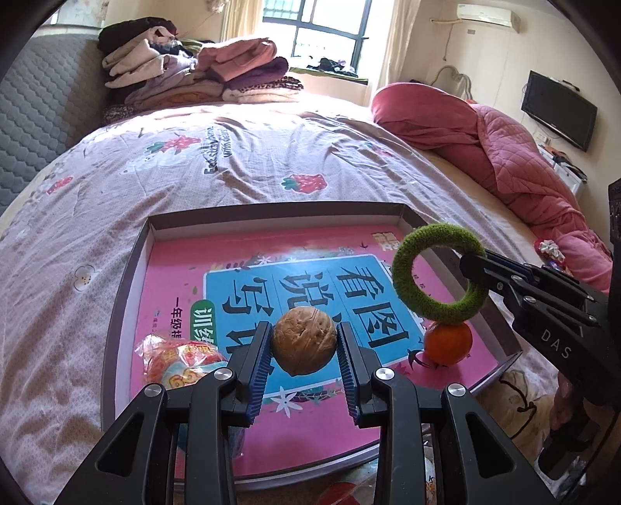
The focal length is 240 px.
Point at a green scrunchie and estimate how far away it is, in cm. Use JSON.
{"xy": [449, 235], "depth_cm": 14.4}
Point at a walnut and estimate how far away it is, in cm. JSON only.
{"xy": [305, 333], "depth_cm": 10.6}
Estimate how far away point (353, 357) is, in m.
0.090
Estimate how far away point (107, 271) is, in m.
0.173
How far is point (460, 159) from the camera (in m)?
0.605
